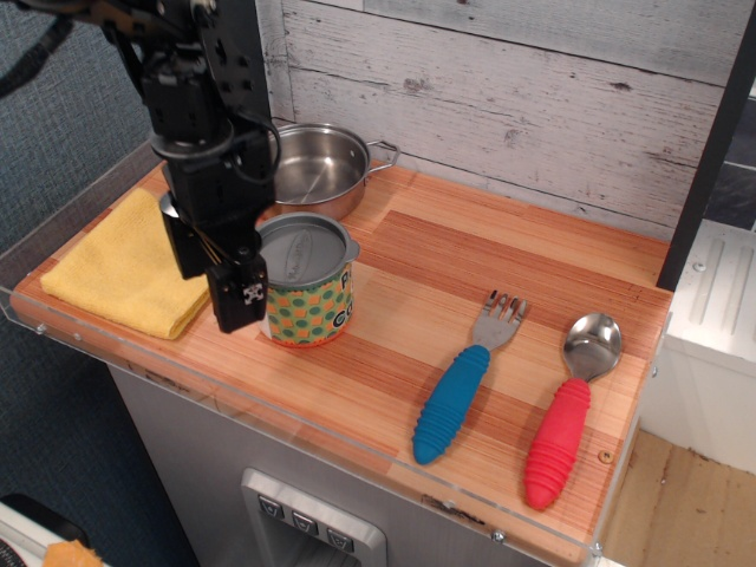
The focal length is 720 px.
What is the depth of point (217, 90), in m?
0.325
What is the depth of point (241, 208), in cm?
37.8
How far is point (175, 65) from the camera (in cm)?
32.9
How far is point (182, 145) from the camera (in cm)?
34.1
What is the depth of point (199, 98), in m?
0.325
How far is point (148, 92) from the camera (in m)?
0.327
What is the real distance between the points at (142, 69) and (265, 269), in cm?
11.3
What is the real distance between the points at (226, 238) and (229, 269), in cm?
1.6
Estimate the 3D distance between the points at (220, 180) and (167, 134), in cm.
3.4
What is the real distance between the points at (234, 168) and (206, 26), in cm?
7.8
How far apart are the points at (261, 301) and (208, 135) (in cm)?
9.9
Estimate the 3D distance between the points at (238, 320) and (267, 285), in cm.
3.2
